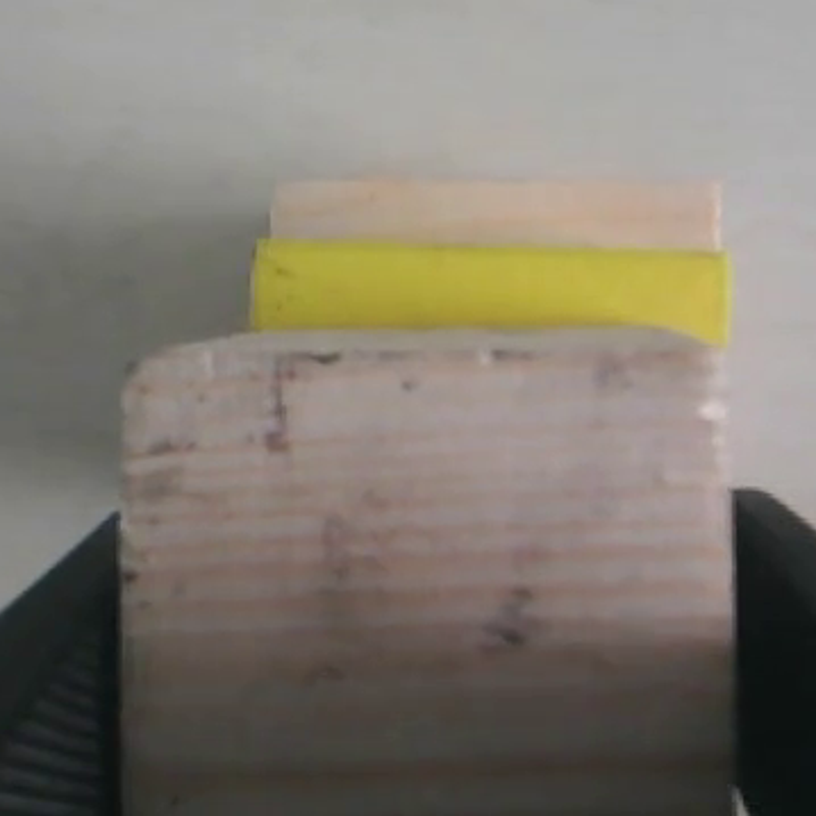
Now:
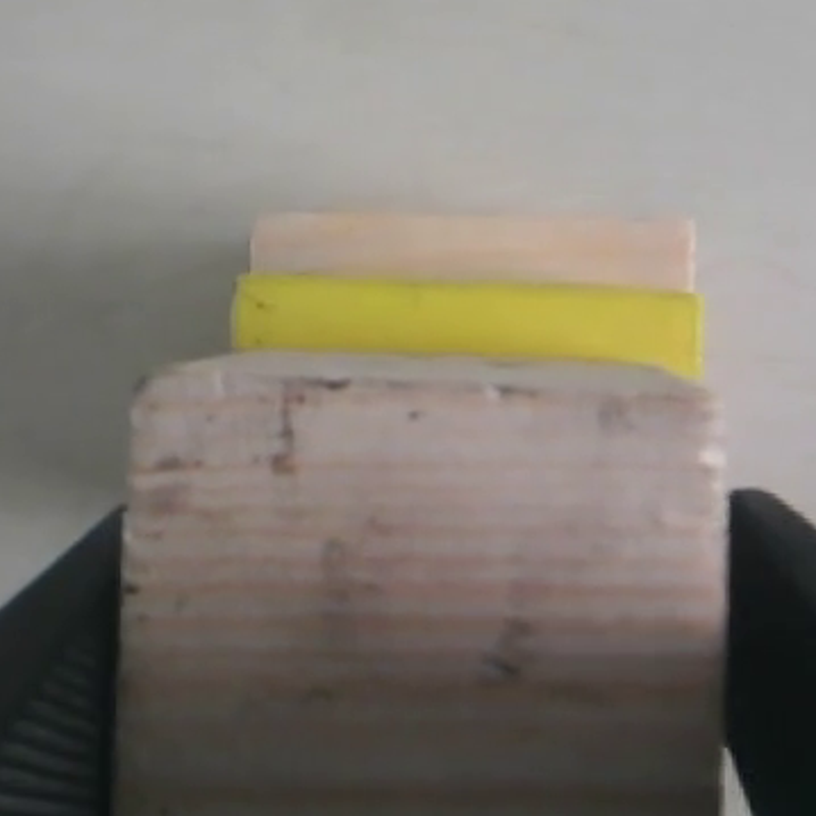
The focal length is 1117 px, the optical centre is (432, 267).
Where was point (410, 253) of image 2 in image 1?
[431, 219]
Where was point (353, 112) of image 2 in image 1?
[371, 81]
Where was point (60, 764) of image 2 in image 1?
on the gripper
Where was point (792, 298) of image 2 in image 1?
out of view
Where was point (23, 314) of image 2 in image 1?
[42, 290]
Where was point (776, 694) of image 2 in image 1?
on the gripper
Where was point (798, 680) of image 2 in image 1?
on the gripper
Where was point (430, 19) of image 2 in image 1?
out of view
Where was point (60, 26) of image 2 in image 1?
out of view
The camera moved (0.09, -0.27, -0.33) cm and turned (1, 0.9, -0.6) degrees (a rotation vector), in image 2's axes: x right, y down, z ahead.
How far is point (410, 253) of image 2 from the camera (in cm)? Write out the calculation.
Same point in image 1: (431, 219)
Lens distortion: small
With the camera's turn undone = (431, 219) rotated by (-1, -0.9, 0.6) degrees = (414, 238)
Shift in y = 238 - 253 = -15 px
Pixels from centre = 238 - 267 = -29 px
Depth = (focal length × move down - pixels from centre × move ahead) / shift = (1117 × (-0.27) - (-29) × (-0.33)) / (-15) = (-301.59 - 9.57) / (-15) = -311.16 / (-15) = 20.7 cm
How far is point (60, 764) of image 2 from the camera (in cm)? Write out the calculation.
Same point in image 1: it moves with the camera, so can't triangulate
Depth by eye ≈ 8.0 cm
